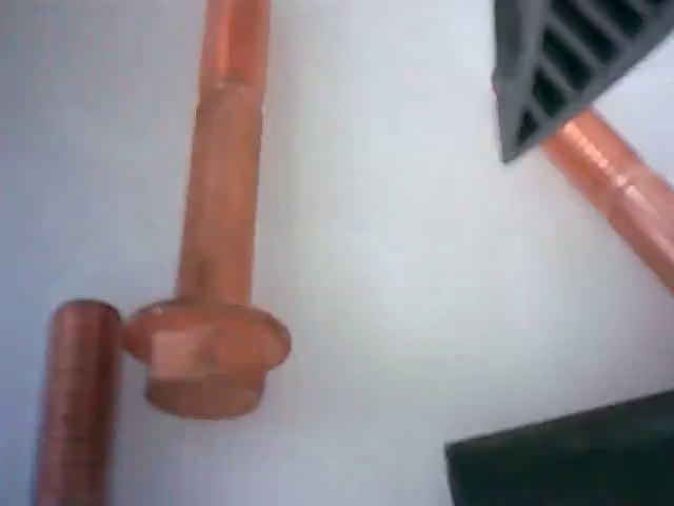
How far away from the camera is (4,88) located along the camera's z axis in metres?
0.148

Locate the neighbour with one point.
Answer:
(75,412)

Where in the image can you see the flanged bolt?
(215,264)
